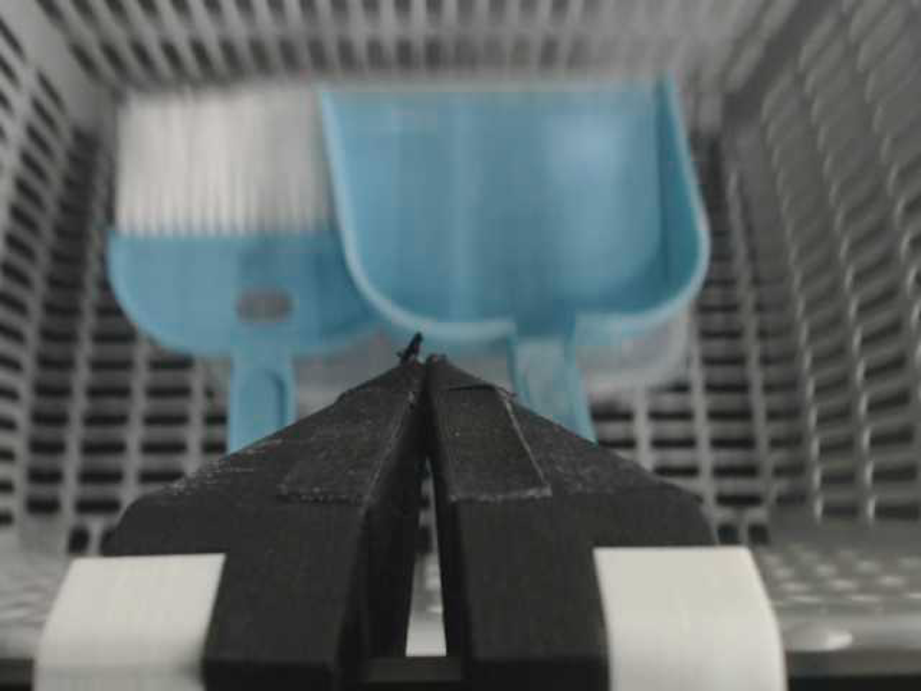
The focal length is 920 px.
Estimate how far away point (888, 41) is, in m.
0.38
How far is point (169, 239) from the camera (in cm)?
39.5
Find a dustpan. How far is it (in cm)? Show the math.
Location: (525, 222)
Edges: (349, 266), (707, 256)
Size in pixels = sqrt((707 - 349)^2 + (266 - 256)^2) = 358 px
Actual size ≈ 14.4 cm
Depth = focal length * actual size / size in pixels = 920 * 14.4 / 358 = 37.0 cm
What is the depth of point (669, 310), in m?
0.35
